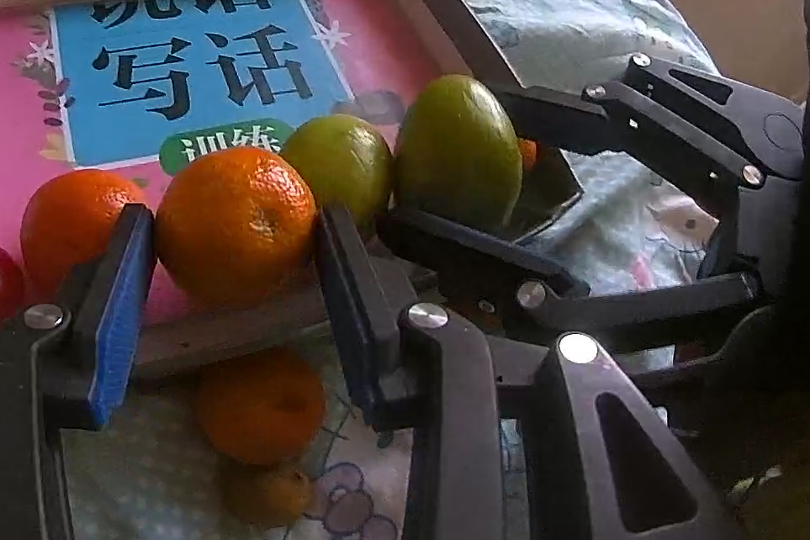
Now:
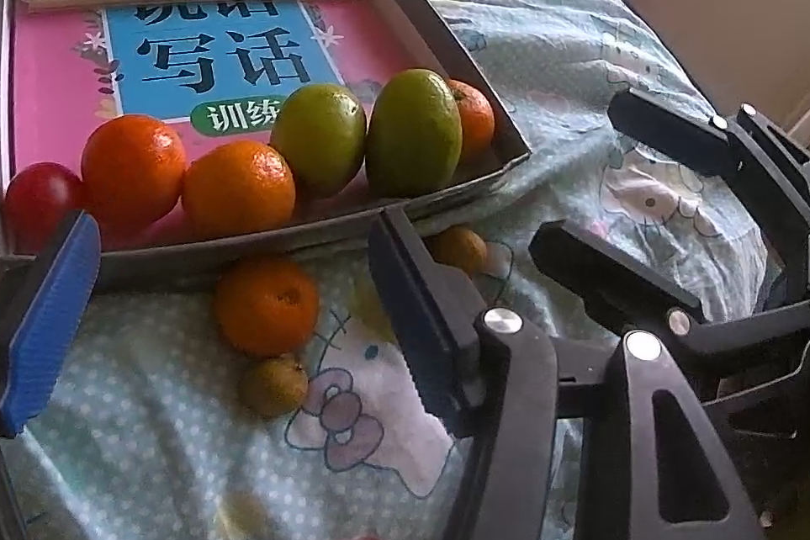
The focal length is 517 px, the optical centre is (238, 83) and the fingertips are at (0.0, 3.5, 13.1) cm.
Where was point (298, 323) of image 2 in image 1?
[299, 432]
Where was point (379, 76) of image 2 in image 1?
[396, 86]
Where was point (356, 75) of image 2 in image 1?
[367, 85]
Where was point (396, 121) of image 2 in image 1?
[430, 152]
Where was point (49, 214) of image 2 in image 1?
out of view
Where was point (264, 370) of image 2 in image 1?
[257, 484]
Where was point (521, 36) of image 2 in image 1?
[555, 27]
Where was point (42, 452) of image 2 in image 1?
out of view
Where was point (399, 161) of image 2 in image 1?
[435, 206]
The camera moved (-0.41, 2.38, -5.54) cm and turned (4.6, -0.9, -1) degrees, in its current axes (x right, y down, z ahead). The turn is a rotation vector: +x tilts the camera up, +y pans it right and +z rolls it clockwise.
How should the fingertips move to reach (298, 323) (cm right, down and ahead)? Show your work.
Match in image 1: (299, 432)
Lens distortion: too large to triangulate
Depth ~ 16.7 cm
Right of the camera ~ 2.1 cm
Down from the camera ~ 8.4 cm
From the fingertips = (right, down, depth) - fingertips = (2.1, 8.4, 16.7) - (0.0, 3.5, 13.1) = (2.1, 4.9, 3.6) cm
Between the fingers? no
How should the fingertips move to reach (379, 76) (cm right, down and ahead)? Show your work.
Match in image 1: (396, 86)
Lens distortion: small
Corrected for the turn = (396, 86) rotated by (-4.6, 0.9, 1) degrees = (405, 131)
Parallax in y = 131 - 76 = 55 px
Pixels from centre = 131 - 83 = 48 px
Depth = (focal length * move down - pixels from centre * move ahead) / parallax = (517 * 2.38 - 48 * (-5.54)) / 55 = (1230.46 - (-265.92)) / 55 = 1496.38 / 55 = 27.2 cm
Right of the camera ~ 7.7 cm
Down from the camera ~ -0.3 cm
From the fingertips = (right, down, depth) - fingertips = (7.7, -0.3, 27.2) - (0.0, 3.5, 13.1) = (7.7, -3.8, 14.1) cm
Between the fingers? no
